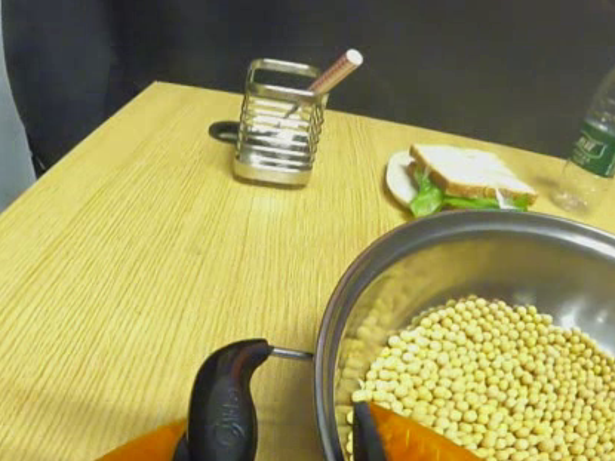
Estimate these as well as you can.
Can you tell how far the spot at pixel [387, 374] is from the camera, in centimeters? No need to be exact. 22
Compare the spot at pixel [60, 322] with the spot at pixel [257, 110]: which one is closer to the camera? spot at pixel [60, 322]
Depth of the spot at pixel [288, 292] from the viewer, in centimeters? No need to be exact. 30
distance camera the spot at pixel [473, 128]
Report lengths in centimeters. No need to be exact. 74
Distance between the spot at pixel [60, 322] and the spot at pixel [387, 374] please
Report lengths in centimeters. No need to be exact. 17
